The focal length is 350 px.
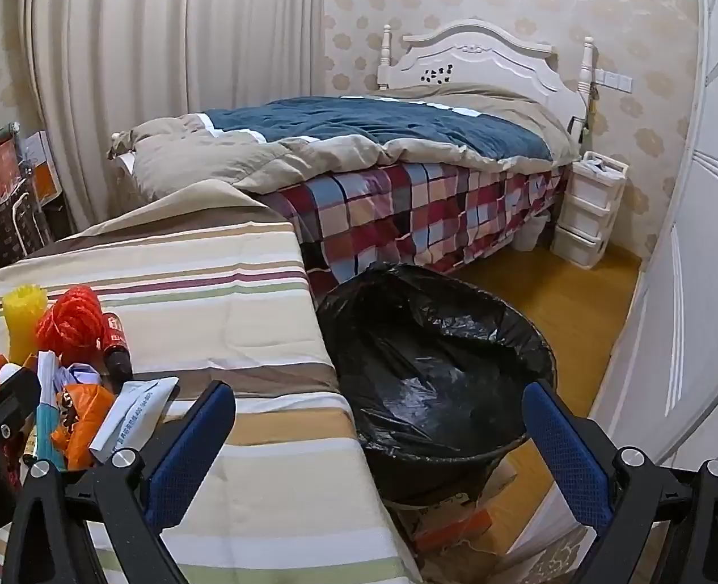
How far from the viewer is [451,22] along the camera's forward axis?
177.4 centimetres

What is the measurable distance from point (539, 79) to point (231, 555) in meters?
2.259

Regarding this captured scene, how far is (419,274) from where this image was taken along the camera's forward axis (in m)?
0.454

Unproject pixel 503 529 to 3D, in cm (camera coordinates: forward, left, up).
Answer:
(61.7, -32.3, -55.1)

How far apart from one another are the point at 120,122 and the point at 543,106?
231.0cm

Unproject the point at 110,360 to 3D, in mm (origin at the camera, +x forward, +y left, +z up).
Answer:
(206, 183, -50)

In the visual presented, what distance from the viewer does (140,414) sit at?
0.165 meters

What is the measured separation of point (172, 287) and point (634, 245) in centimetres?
219.6

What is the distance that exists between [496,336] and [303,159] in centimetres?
43.1

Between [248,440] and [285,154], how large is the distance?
19.78 inches

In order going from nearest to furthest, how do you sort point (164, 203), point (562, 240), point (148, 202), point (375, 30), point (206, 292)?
point (206, 292), point (164, 203), point (148, 202), point (562, 240), point (375, 30)

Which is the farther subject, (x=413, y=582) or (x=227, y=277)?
(x=227, y=277)

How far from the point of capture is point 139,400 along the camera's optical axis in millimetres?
173

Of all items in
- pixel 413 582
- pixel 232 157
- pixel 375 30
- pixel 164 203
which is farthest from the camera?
pixel 375 30

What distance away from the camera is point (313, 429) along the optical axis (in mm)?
194

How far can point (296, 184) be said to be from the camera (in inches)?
23.44

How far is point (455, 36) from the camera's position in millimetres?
1798

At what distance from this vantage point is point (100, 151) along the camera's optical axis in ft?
4.699

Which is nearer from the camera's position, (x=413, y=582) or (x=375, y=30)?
(x=413, y=582)

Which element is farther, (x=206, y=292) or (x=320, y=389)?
(x=206, y=292)

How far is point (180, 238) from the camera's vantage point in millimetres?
395

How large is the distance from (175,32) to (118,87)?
0.446m

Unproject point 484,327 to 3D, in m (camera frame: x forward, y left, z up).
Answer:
(0.419, -0.158, -0.045)
